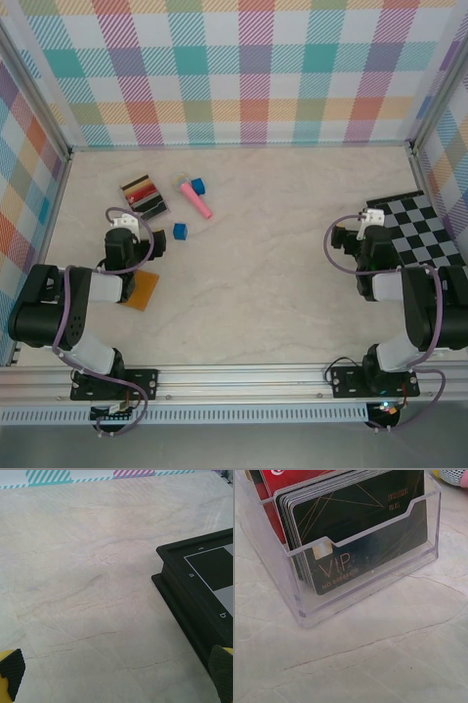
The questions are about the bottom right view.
Relative to the jaws and in their own frame, the credit cards at column 352, row 526 is 1 cm to the right, 3 cm up and 8 cm forward.
